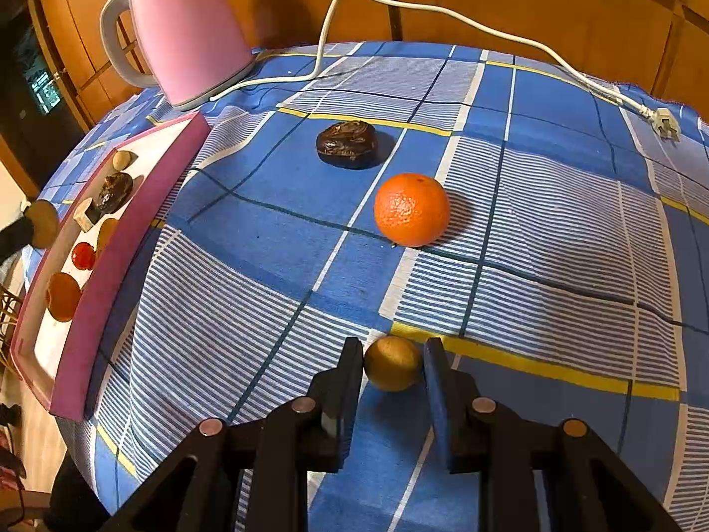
Q: If every pixel's x were replaced by width minus x, which side would the pink-rimmed white tray seen at 164,176 land on, left or right? Format: JSON
A: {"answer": "right"}
Q: With y measured downward from the top of the image, whose center has the higher y number, the small round yellow-green fruit seen at 391,366 or the dimpled orange seen at 412,210? Format: JSON
A: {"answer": "the small round yellow-green fruit"}
